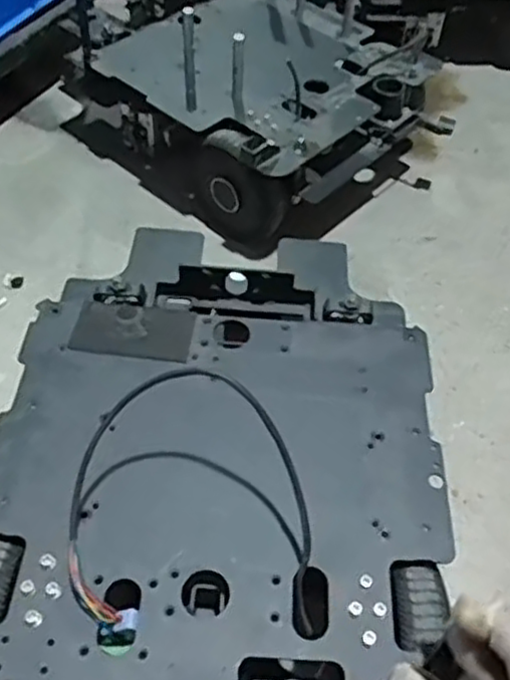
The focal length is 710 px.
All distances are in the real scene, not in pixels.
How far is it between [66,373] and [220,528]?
0.23 metres

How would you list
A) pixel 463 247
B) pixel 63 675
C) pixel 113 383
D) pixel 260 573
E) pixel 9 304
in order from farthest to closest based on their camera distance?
pixel 463 247
pixel 9 304
pixel 113 383
pixel 260 573
pixel 63 675

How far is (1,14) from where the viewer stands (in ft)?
3.74

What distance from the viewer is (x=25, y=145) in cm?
118.1

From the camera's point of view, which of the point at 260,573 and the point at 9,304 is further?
the point at 9,304

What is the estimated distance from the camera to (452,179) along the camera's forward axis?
1.16 metres

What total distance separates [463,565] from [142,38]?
863mm

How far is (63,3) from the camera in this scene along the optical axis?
1161 millimetres

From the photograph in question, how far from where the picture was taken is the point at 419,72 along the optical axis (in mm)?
1048

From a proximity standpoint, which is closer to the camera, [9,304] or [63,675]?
[63,675]

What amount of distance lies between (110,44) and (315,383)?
2.191ft

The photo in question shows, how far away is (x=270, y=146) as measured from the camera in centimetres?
94.0

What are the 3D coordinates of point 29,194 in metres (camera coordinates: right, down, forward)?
(-0.348, -0.225, 1.103)

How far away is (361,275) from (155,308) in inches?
14.99

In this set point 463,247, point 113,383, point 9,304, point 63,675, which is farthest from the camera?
point 463,247

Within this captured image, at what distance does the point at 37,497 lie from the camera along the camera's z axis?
2.060 feet

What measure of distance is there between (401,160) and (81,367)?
72.0 cm

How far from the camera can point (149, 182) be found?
1.14 m

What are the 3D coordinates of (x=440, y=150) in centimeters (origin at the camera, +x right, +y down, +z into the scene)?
(31.6, -32.4, 119.6)

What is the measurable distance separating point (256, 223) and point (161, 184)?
8.34 inches

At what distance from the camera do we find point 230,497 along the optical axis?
2.135 feet

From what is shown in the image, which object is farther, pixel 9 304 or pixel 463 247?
pixel 463 247

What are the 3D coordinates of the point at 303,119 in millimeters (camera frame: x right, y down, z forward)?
(69, -312, 996)
